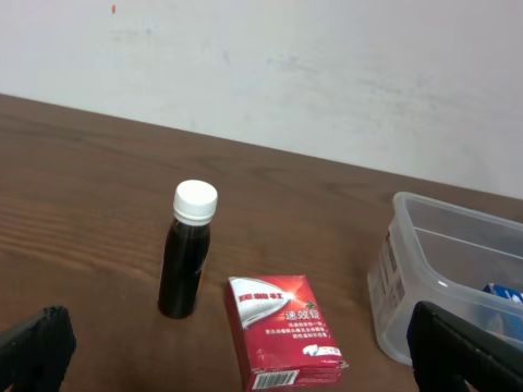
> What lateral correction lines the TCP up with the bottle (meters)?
0.031 meters left to line up with the bottle.
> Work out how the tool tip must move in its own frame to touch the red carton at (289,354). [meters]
Shift 0.040 meters right, 0.133 meters down and 0.100 meters forward.
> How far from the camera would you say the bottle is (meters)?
Looks like 0.250 meters.
